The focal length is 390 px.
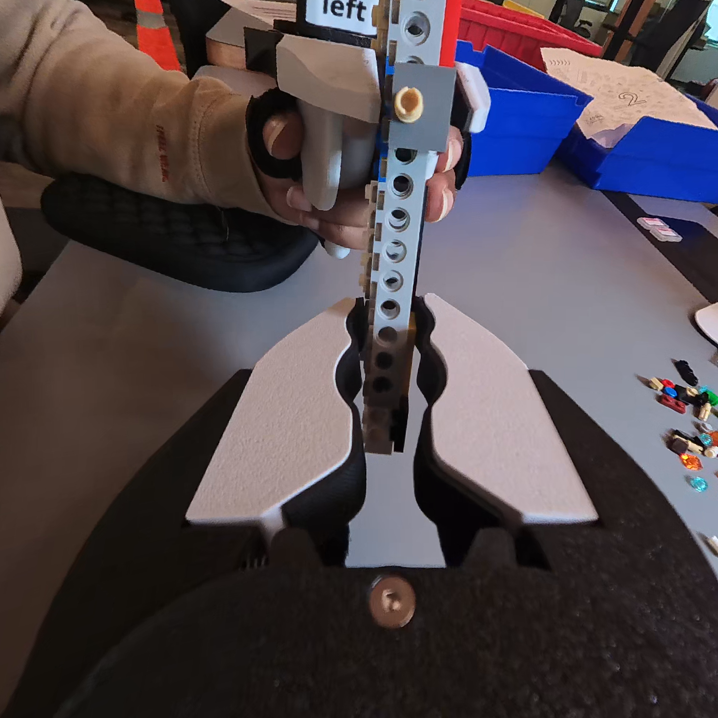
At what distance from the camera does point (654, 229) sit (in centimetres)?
44.2

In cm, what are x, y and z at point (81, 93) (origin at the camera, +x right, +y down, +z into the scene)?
(-18.2, -17.9, 26.3)

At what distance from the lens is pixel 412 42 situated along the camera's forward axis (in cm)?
7.9

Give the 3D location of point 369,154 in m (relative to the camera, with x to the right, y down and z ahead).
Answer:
(0.007, -0.097, 0.176)

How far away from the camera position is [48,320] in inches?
9.11

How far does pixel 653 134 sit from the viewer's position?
1.426 ft

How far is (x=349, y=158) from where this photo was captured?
0.177m

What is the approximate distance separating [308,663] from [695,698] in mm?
42

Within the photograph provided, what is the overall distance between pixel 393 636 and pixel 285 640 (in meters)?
0.013

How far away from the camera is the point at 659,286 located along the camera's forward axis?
365 mm

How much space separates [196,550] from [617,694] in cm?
5.6

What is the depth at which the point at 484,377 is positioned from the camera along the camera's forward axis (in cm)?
9.1

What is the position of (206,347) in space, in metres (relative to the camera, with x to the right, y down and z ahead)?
(-0.086, -0.008, 0.236)

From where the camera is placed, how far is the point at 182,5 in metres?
0.746

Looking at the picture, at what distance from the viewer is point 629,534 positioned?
5.9 cm

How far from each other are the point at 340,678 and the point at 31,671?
0.124 ft
